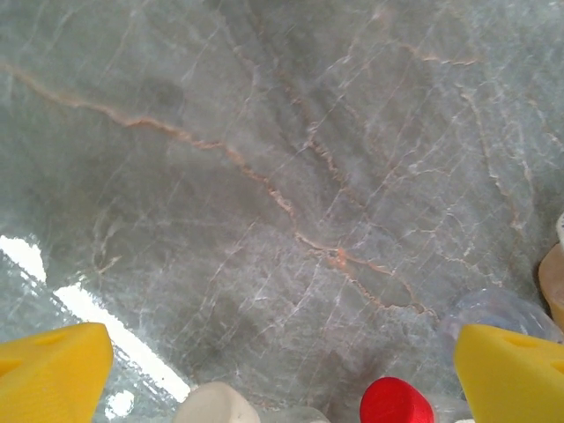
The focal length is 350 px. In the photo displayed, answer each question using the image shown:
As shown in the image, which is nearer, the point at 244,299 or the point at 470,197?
the point at 244,299

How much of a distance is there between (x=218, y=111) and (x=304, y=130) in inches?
1.40

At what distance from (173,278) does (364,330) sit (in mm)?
105

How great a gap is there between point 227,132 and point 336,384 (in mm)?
143

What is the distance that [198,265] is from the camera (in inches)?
5.52

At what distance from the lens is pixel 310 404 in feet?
0.599

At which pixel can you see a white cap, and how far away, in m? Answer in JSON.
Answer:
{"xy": [216, 408], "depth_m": 0.122}

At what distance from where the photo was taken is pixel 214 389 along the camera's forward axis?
0.129 m

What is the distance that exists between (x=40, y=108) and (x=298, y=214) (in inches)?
3.92

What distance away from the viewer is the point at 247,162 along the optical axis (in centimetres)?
13.6

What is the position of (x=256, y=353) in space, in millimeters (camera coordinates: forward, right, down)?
(161, -10, 66)

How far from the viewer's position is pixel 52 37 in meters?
0.105

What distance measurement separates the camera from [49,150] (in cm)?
11.2

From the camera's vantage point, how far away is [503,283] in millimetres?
215

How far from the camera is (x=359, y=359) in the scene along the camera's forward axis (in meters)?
0.187

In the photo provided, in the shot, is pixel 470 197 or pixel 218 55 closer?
pixel 218 55

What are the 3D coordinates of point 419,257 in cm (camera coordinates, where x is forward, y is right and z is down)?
(18.4, 7.6, 2.4)

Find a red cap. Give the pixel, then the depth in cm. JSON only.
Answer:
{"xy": [397, 406], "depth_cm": 16.1}

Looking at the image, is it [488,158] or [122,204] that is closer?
[122,204]
